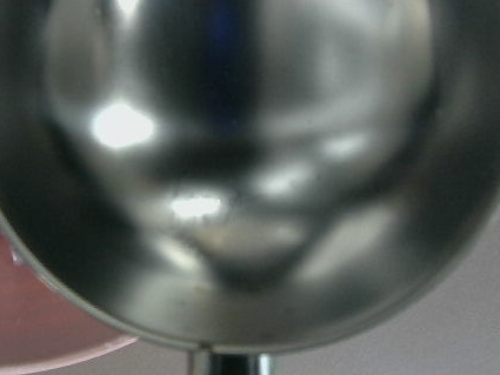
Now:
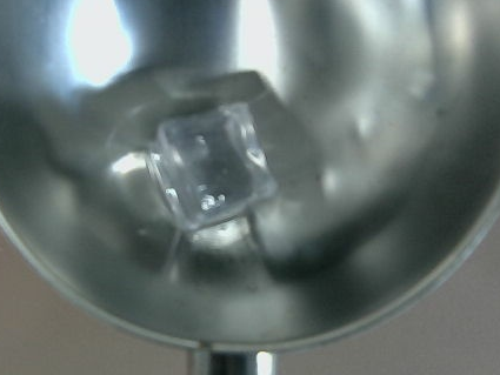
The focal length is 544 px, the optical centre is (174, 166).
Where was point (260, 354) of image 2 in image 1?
moved
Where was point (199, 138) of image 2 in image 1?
out of view
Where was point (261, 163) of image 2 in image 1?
out of view
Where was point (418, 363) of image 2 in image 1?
out of view
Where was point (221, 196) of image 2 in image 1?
out of view
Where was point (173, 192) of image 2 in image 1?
out of view
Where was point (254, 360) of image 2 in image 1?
moved
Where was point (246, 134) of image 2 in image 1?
out of view
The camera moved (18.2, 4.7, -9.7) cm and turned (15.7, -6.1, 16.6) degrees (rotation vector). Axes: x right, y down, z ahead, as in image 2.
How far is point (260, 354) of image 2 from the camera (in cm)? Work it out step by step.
Match in image 1: it moved, so can't triangulate
Estimated depth ≈ 10.5 cm
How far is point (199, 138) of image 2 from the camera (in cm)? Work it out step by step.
Match in image 1: out of view, so can't triangulate
Estimated depth ≈ 13.4 cm
